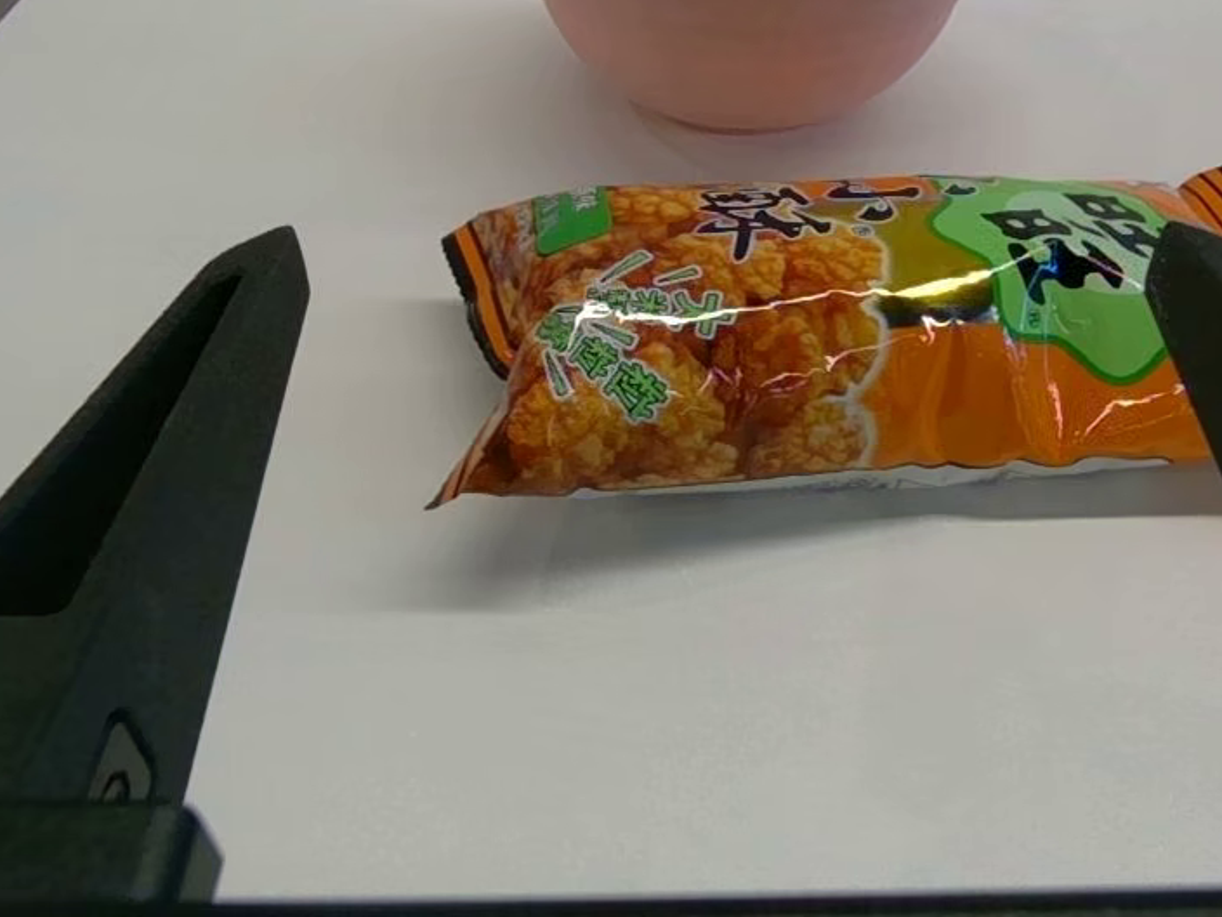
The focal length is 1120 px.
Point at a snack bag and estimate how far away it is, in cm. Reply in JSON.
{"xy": [839, 329], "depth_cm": 23.3}
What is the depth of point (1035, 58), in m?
0.41
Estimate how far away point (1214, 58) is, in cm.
40.8
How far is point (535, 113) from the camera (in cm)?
38.0
